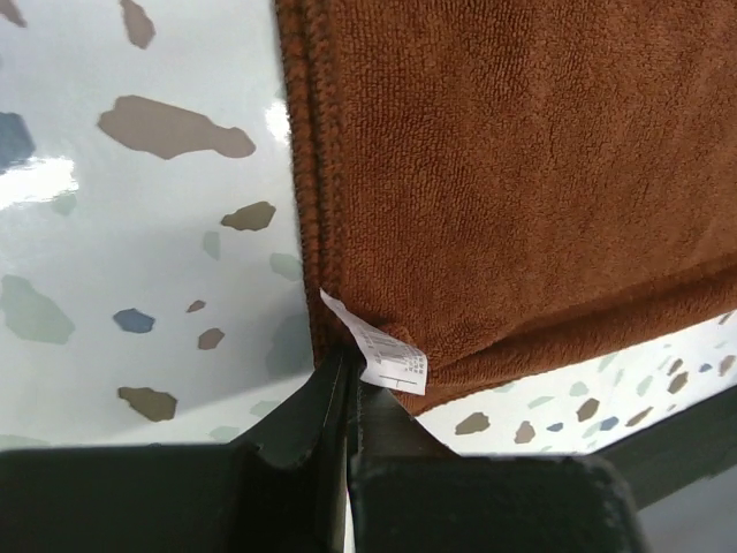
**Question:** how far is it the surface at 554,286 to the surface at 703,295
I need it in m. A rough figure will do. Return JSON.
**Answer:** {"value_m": 0.09}

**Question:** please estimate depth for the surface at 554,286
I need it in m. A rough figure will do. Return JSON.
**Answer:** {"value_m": 0.18}

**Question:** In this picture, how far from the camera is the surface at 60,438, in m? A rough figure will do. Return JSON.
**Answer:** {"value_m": 0.13}

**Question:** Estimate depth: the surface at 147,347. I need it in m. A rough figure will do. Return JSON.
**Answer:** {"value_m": 0.12}

